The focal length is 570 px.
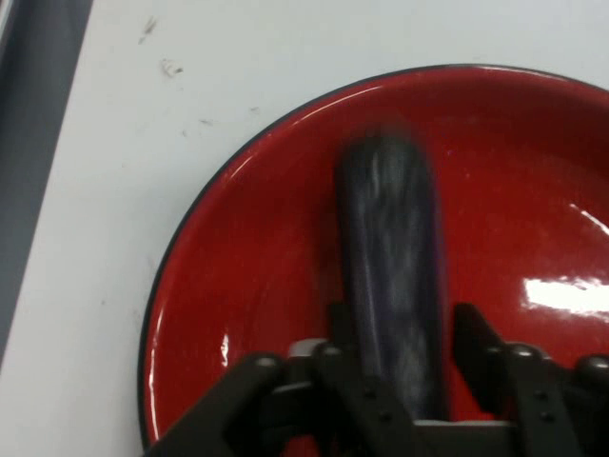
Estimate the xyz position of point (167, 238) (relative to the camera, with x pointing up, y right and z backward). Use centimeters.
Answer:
(-0.5, -6.6, -27.7)

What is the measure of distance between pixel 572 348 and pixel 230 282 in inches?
5.62

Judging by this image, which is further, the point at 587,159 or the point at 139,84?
the point at 139,84

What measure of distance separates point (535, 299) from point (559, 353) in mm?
23

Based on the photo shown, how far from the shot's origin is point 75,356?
0.259 m

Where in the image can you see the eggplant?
(389,237)

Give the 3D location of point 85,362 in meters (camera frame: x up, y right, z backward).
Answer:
(-0.060, -0.097, -0.257)

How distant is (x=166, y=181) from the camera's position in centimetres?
29.2

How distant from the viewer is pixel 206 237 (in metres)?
0.243

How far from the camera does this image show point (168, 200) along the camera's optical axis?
28.7 centimetres

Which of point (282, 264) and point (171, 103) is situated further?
point (171, 103)

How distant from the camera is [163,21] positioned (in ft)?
1.114

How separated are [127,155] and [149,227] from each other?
1.79 inches

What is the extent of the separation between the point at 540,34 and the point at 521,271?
132 mm

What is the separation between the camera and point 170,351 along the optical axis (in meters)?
0.228

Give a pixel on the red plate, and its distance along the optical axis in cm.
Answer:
(239, 287), 25.4 cm

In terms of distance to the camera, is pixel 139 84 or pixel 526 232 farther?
pixel 139 84

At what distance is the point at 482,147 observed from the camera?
0.266 metres

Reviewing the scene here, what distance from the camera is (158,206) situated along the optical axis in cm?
28.6
